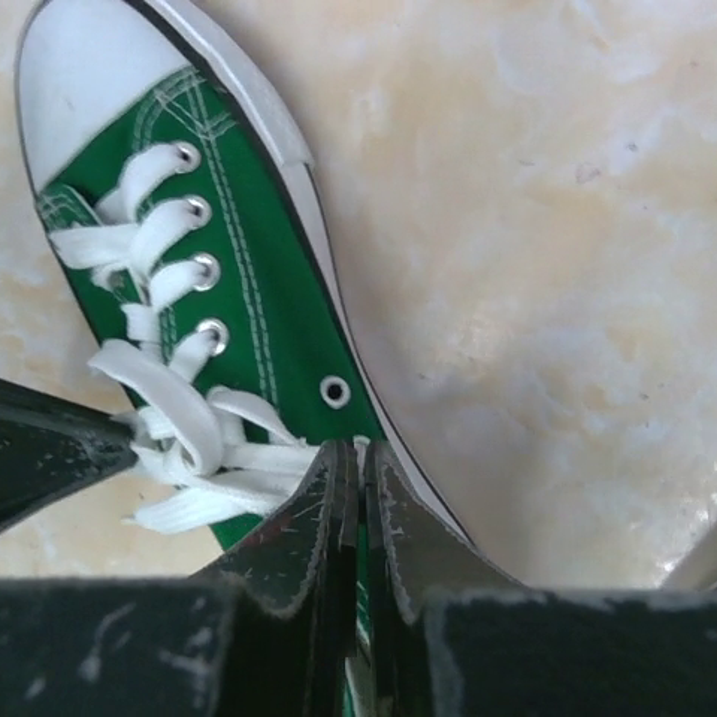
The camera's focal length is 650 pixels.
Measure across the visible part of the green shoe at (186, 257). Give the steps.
Real size ≈ 8.4 cm
Edges: (74, 293), (321, 216)
Size in pixels = √((321 − 74)² + (293 − 216)²) = 259 px
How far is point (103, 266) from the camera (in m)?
0.175
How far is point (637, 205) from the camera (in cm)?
18.4
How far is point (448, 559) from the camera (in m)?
0.081
